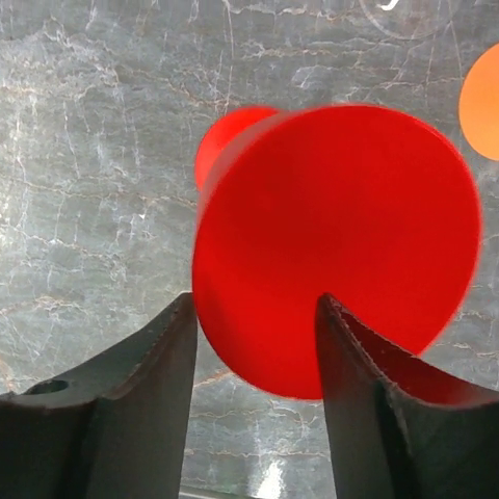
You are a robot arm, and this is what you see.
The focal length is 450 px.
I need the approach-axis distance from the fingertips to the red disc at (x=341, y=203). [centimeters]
0.6
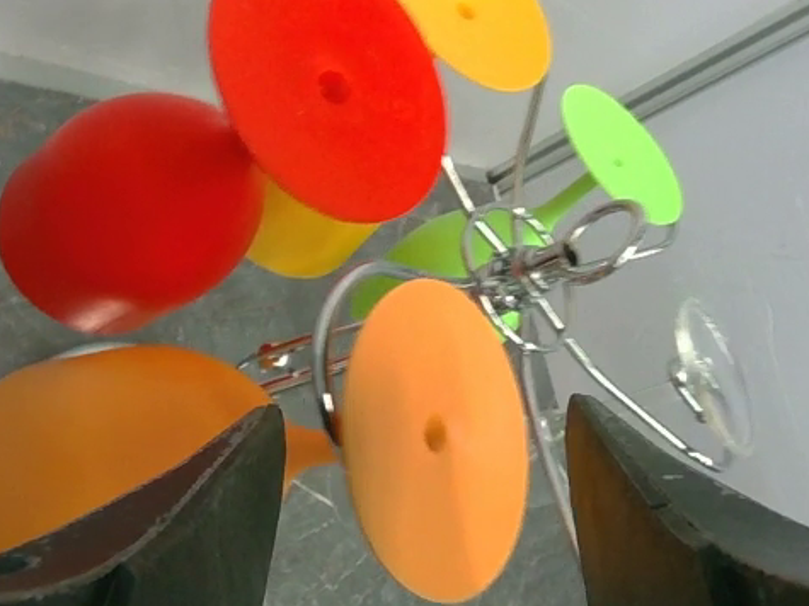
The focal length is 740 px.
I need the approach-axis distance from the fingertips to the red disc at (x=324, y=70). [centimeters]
8.7
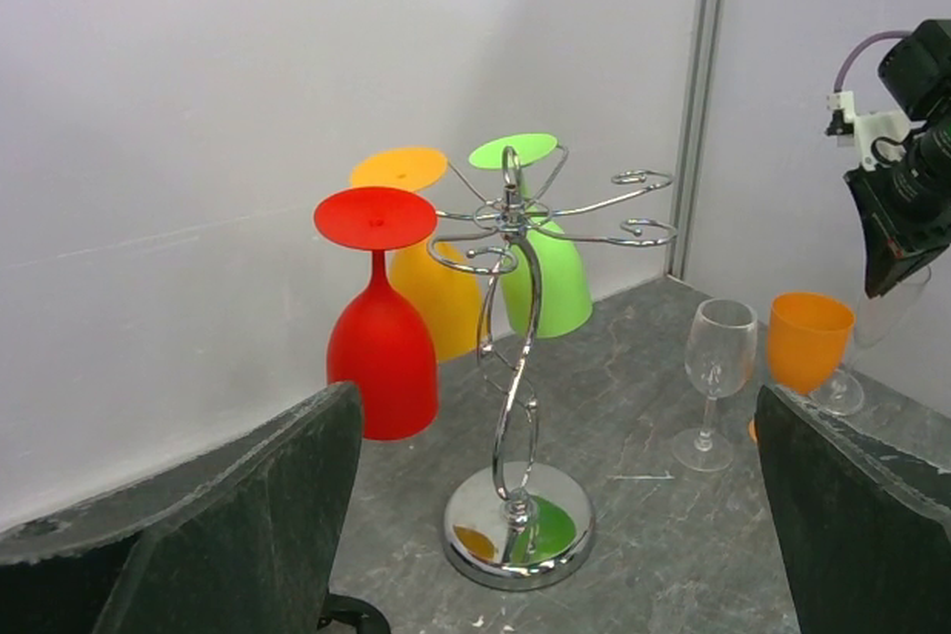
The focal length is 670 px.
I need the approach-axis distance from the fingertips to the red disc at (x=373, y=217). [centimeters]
23.4
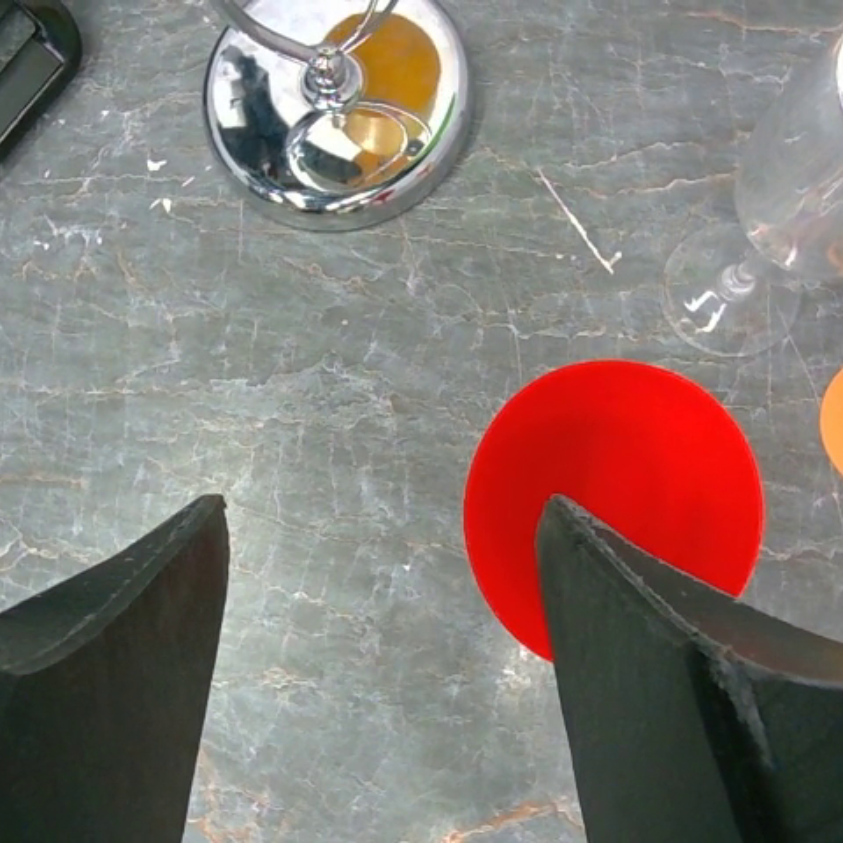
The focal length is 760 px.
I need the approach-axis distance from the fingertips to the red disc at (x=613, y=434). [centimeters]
5.4
